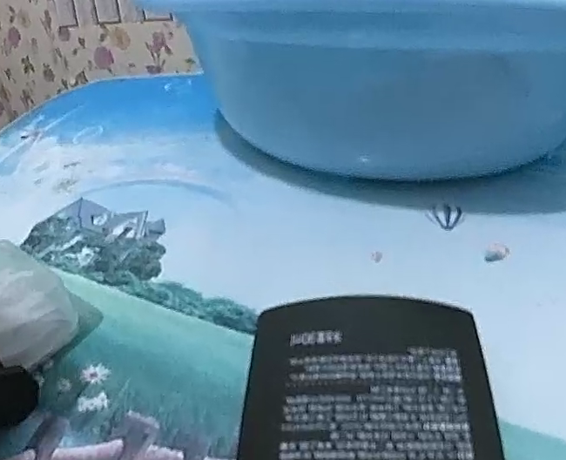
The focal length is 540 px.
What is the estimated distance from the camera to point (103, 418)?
149 millimetres

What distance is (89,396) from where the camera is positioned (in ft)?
0.515

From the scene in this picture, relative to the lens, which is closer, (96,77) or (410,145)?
(410,145)

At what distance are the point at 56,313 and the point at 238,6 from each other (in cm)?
11.5

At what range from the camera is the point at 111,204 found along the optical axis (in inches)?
10.01

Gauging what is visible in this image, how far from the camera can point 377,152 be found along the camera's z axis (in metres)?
0.209

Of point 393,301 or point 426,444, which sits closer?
point 426,444

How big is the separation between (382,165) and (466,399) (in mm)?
120

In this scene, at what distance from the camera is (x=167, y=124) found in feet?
1.069

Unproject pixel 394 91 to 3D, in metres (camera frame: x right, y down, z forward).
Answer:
(0.038, -0.051, 0.186)

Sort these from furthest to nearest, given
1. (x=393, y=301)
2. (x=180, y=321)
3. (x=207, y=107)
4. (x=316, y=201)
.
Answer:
(x=207, y=107), (x=316, y=201), (x=180, y=321), (x=393, y=301)

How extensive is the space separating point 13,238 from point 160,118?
0.417ft

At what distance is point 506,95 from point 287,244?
0.329 feet

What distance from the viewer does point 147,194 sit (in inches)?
10.04

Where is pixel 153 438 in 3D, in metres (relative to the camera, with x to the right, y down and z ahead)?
(-0.038, 0.057, 0.141)

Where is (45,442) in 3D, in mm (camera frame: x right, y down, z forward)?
(-76, 60, 145)

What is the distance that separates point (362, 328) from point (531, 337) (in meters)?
0.062

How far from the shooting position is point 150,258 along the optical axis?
0.211 m

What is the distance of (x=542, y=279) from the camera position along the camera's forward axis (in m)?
0.175

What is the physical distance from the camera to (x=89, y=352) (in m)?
0.173

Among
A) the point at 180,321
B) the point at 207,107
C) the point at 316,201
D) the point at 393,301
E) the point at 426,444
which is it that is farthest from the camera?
the point at 207,107

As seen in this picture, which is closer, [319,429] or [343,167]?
[319,429]

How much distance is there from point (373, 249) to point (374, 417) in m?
0.094
